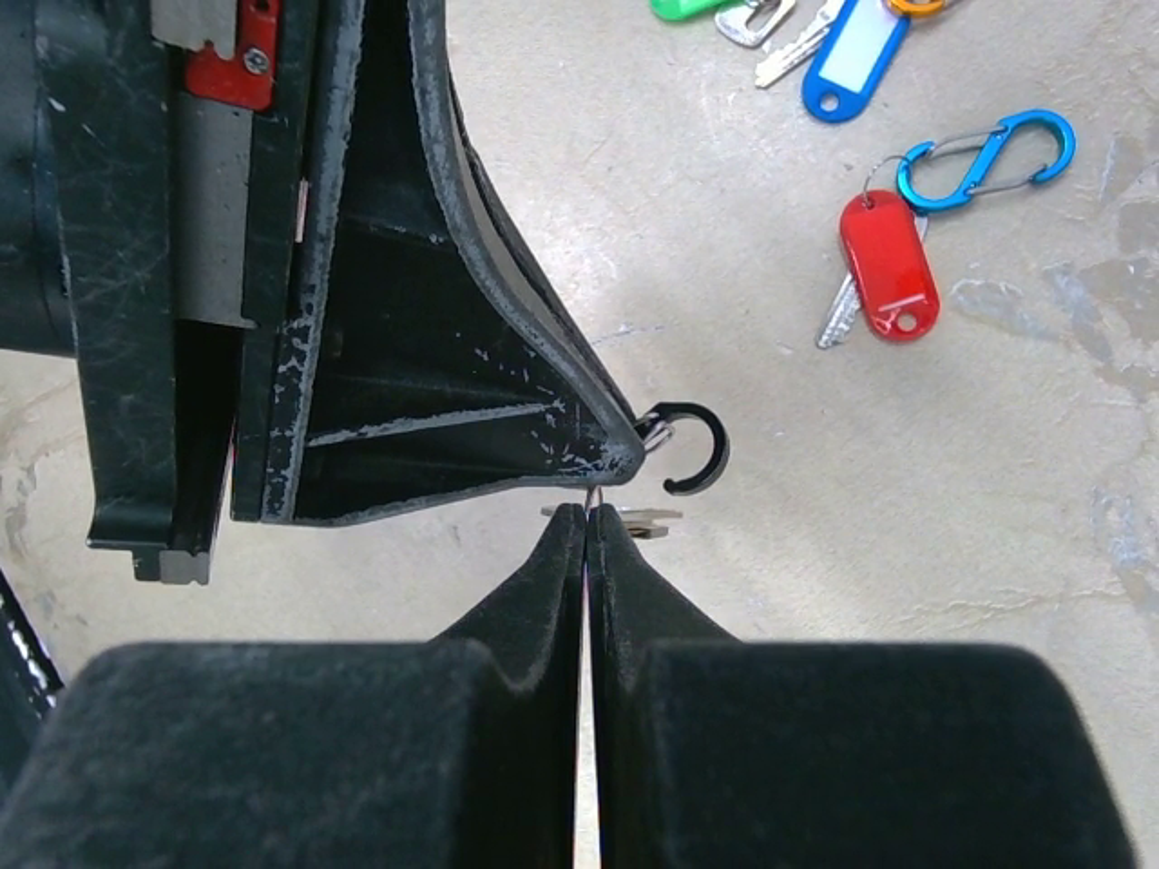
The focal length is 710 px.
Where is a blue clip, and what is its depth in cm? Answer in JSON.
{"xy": [971, 185], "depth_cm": 21.7}
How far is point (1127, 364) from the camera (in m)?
0.211
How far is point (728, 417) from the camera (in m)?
0.238
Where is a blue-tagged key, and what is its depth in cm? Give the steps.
Position in the image: (866, 35)
Edges: (823, 44), (882, 77)
Size in the image = sqrt((882 - 823)^2 + (77 - 44)^2) = 68 px
True size: about 2.2 cm
Distance = focal length * true size / size in the image = 710 * 2.2 / 68 = 23.0 cm
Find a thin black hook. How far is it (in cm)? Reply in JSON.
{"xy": [665, 411], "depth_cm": 17.2}
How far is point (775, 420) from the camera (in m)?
0.234
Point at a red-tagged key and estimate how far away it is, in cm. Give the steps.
Position in the image: (879, 234)
Edges: (865, 196), (913, 338)
Size in the image = sqrt((913 - 865)^2 + (338 - 196)^2) = 150 px
True size: about 4.8 cm
Distance = focal length * true size / size in the image = 710 * 4.8 / 150 = 22.7 cm
